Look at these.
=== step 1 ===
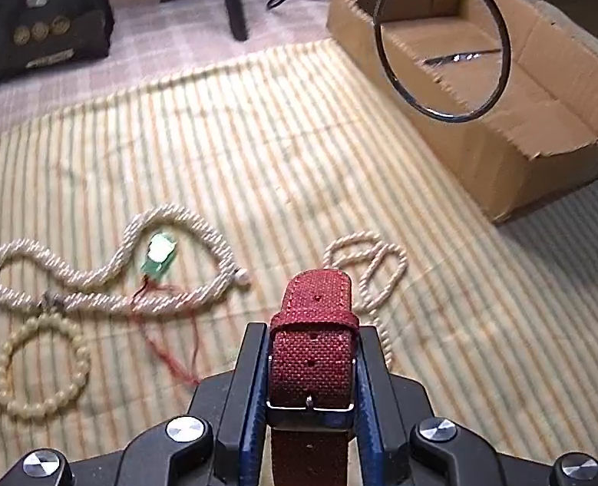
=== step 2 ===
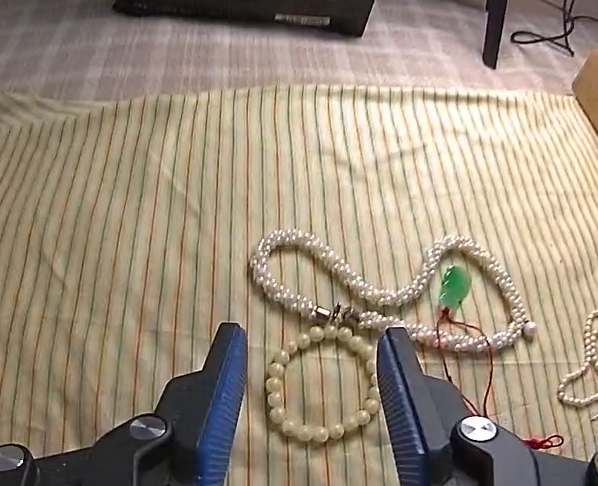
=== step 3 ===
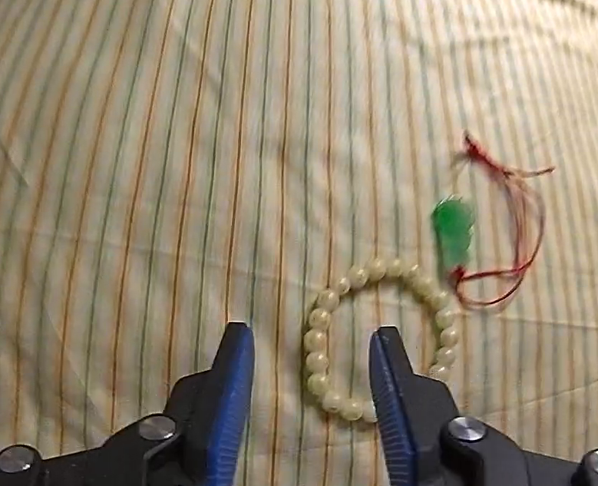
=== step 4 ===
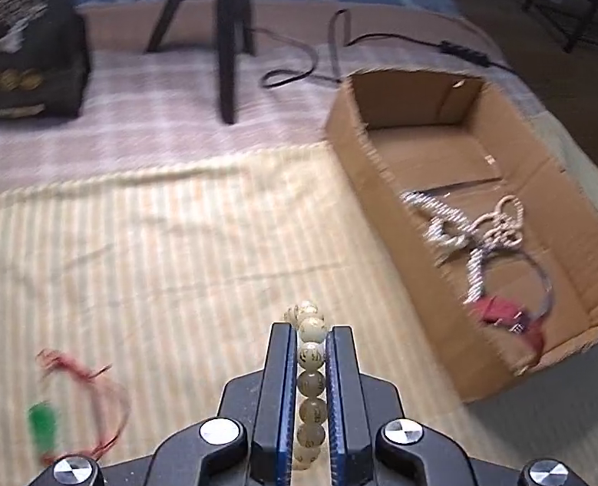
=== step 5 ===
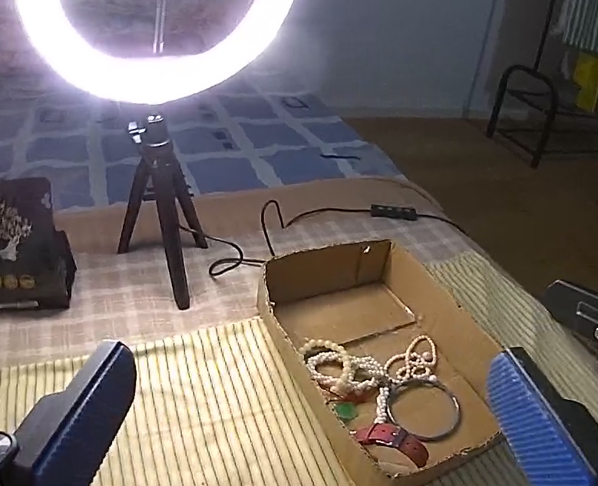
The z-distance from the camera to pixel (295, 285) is 51 centimeters.
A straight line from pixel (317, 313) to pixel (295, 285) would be 4 centimeters long.
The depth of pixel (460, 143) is 192 centimeters.
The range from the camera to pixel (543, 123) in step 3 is 21 centimeters.
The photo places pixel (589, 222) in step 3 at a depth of 20 centimeters.
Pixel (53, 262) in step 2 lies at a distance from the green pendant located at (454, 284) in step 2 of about 23 centimeters.
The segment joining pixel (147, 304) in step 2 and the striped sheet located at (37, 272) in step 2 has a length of 7 centimeters.
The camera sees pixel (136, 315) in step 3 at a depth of 15 centimeters.
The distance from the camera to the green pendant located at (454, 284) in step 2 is 26 centimeters.
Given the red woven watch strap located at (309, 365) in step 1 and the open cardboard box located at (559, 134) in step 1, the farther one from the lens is the open cardboard box.
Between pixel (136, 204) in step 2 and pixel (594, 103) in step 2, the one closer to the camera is pixel (136, 204) in step 2.
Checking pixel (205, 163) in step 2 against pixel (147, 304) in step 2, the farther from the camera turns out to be pixel (205, 163) in step 2.
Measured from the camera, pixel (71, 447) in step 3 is 14 centimeters away.
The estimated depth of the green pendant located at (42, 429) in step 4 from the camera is 22 centimeters.
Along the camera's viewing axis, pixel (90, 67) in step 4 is 38 centimeters out.
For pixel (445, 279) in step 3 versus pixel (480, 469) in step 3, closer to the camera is pixel (480, 469) in step 3.
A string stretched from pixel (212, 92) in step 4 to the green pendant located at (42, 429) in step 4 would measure 31 centimeters.
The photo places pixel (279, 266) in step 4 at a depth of 32 centimeters.
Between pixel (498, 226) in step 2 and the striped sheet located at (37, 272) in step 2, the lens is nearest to the striped sheet located at (37, 272) in step 2.
